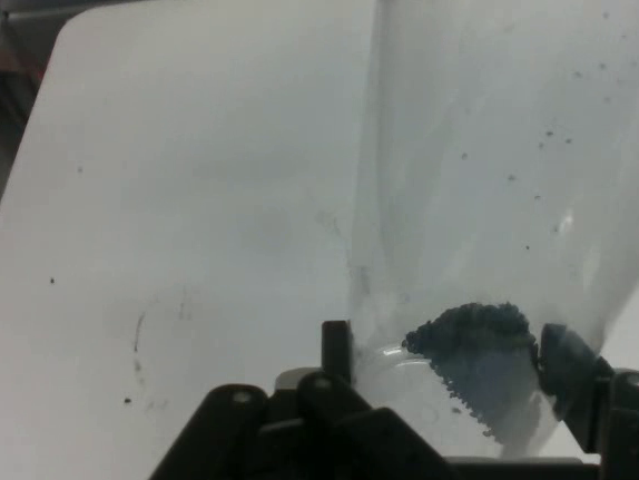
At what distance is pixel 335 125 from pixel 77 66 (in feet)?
0.70

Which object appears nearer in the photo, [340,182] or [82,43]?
[340,182]

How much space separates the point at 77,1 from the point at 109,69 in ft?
0.85

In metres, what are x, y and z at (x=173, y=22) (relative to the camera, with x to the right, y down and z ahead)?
(-0.112, -0.167, 0.520)

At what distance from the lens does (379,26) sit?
1.577ft

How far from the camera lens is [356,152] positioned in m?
0.41

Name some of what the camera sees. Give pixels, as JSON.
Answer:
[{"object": "clear jar", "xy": [523, 154]}]

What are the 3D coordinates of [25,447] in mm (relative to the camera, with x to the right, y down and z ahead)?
(-139, 98, 325)

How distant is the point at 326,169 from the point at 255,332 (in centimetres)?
11.4

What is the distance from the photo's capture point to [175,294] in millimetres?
366

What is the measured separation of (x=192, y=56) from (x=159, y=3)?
78 mm

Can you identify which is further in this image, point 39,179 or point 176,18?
point 176,18

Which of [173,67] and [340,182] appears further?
[173,67]

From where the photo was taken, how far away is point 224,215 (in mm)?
395

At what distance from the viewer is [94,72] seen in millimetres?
499

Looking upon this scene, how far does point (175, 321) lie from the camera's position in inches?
14.00

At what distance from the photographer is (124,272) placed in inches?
15.01

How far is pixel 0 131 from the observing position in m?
0.82
